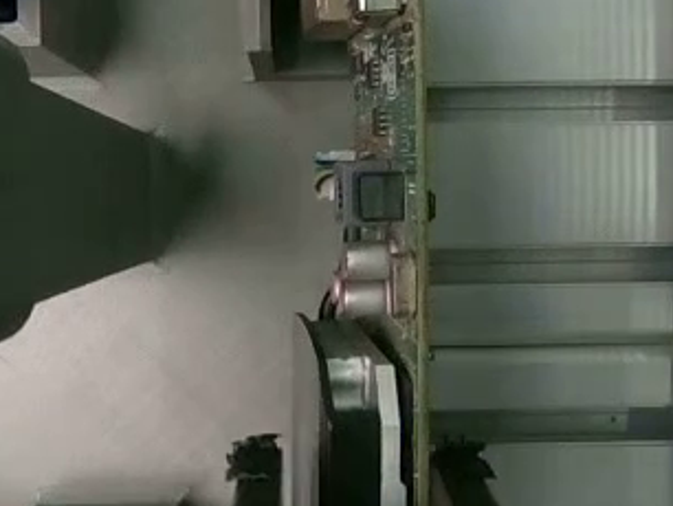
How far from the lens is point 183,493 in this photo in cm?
21.3

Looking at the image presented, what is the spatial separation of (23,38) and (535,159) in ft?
0.400

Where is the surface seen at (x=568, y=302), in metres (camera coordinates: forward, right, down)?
(0.217, 0.057, 0.012)

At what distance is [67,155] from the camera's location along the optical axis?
10.2 centimetres

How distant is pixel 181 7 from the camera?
0.673 feet

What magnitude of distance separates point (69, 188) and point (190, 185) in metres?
0.105

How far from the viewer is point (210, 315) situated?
0.211 m

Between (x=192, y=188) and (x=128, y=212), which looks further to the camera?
(x=192, y=188)

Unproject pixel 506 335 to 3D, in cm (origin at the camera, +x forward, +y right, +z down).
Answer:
(21.8, 4.2, 2.0)

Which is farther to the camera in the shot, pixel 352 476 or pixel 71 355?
pixel 71 355

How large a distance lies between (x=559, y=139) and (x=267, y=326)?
8.5cm

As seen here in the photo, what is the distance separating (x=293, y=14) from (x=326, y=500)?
0.323ft

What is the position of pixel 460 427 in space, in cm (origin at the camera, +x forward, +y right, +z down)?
(22.0, 3.1, 4.4)

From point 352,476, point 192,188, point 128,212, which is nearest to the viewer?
point 352,476

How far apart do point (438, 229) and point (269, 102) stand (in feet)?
0.171

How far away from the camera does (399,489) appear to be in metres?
0.134

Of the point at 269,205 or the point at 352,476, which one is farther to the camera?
the point at 269,205

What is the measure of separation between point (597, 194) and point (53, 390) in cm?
14.2

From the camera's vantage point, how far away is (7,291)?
76 millimetres

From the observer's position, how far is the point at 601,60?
212 mm

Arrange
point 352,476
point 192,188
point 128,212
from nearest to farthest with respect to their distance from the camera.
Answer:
point 352,476 → point 128,212 → point 192,188

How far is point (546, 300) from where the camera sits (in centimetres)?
21.7

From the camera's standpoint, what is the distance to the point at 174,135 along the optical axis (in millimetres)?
207
